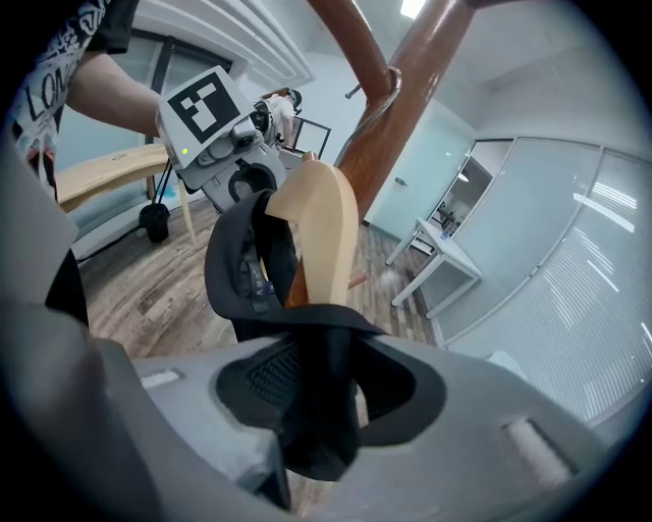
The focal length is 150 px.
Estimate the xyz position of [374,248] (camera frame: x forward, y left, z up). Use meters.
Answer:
(2.376, -0.712, 0.158)

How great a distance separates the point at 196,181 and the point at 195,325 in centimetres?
101.2

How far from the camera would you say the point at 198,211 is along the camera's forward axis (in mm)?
1422

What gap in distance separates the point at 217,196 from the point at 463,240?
7.366ft

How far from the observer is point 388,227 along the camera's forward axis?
9.132 ft

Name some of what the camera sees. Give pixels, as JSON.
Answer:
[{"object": "hanger", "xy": [323, 233]}, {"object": "garment", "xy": [321, 427]}]

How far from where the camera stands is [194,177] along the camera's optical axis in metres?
0.117

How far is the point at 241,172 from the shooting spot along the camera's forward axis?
0.160 m

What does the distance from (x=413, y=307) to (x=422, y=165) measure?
2.201 meters

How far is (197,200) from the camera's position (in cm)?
155.6

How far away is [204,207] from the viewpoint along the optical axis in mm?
1520

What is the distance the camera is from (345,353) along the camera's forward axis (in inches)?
3.66

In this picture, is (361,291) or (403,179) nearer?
(361,291)

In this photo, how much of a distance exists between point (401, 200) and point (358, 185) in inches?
112.12

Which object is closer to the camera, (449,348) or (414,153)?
(449,348)

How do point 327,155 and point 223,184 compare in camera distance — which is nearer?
point 223,184

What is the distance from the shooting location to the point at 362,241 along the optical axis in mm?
2398

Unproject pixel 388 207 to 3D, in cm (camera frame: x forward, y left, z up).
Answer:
(257.9, -105.9, 90.6)
